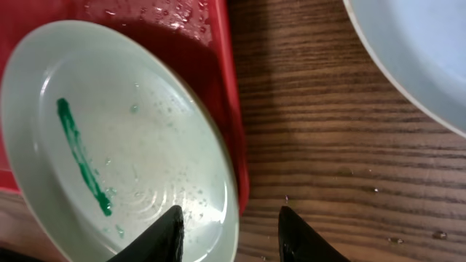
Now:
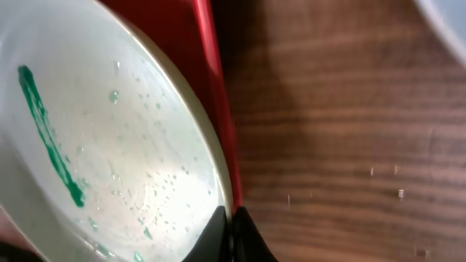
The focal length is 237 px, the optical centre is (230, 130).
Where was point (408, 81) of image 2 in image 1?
[374, 101]
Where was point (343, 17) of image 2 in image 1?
[324, 55]
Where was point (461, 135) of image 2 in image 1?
[414, 141]
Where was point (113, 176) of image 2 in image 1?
[136, 179]
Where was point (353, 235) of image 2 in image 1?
[340, 226]
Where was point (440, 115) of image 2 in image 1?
[398, 126]
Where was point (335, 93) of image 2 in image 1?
[320, 109]
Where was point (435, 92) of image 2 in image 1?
[393, 109]
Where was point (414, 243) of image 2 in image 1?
[388, 231]
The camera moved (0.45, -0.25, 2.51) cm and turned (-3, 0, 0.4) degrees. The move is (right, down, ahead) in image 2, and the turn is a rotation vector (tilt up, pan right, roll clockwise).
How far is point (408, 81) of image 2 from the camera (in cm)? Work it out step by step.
In image 1: (374, 101)
Lens distortion: small
Without the rotation = (374, 101) rotated by (3, 0, -0.4) degrees = (375, 87)
Disparity in x = 375 - 408 = -33 px
Pixels from centre = 375 - 230 = 145 px
Depth = (focal length · move right - pixels from centre · move ahead) / disparity = (237 · 0.45 - 145 · 2.51) / (-33) = (106.65 - 363.95) / (-33) = -257.3 / (-33) = 7.8 cm
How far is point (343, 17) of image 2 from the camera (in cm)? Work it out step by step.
In image 1: (324, 55)
Lens distortion: small
Without the rotation = (324, 55) rotated by (3, 0, -0.4) degrees = (325, 40)
Disparity in y = 40 - 17 = 23 px
Pixels from centre = 40 - 130 = -90 px
Depth = (focal length · move down - pixels from centre · move ahead) / disparity = (237 · (-0.25) - (-90) · 2.51) / 23 = (-59.25 - (-225.9)) / 23 = 166.65 / 23 = 7.2 cm
